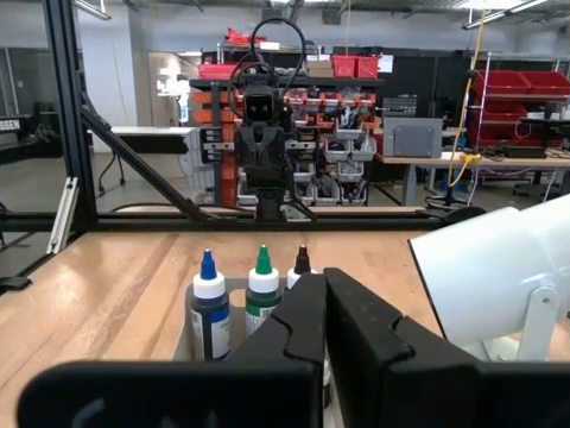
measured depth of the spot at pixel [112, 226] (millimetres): 753
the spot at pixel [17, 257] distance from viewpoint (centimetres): 268.3
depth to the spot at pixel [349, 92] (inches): 89.4
